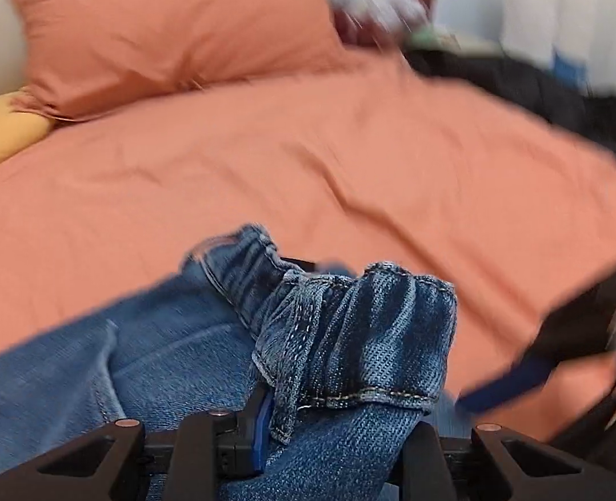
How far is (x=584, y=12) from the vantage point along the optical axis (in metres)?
1.026

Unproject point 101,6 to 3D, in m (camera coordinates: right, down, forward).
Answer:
(-0.383, -0.472, 0.643)

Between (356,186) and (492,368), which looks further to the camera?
(356,186)

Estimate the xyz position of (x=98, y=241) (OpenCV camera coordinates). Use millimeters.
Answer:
(-221, -14, 412)

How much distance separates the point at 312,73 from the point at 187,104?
285mm

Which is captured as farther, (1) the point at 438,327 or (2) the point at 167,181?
(2) the point at 167,181

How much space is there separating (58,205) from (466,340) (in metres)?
0.487

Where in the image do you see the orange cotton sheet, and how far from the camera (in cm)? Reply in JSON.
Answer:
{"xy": [368, 154], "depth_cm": 53.5}

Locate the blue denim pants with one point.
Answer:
(174, 348)

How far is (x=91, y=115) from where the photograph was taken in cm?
68.9

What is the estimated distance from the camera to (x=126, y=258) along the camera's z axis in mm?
391

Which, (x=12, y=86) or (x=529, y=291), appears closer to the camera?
(x=529, y=291)

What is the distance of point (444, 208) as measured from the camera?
0.458m

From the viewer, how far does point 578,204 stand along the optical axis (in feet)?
1.691

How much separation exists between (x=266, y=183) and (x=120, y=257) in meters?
0.184

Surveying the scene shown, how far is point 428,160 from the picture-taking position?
1.760 feet

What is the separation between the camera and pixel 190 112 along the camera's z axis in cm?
67.0

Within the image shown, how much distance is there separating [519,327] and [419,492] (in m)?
0.305

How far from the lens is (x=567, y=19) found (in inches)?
42.19
